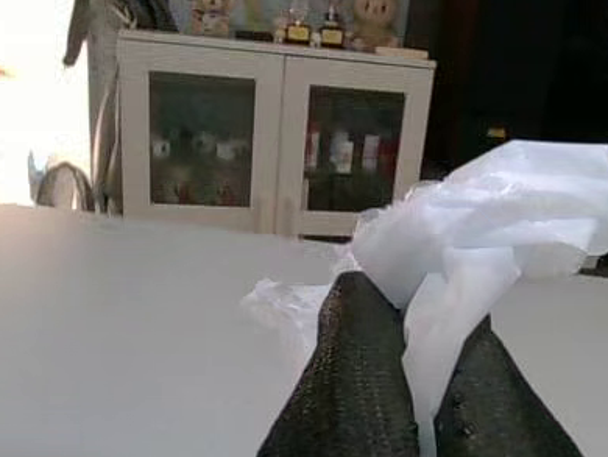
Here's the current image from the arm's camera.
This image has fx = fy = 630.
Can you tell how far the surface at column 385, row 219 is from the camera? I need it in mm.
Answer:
100
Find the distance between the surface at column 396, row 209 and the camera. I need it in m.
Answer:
0.099
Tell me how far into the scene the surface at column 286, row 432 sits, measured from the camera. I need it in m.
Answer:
0.062
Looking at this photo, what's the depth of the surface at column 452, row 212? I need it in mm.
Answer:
89
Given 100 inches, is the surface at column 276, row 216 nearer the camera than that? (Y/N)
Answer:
Y
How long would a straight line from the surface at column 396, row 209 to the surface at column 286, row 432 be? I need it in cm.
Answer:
4.7
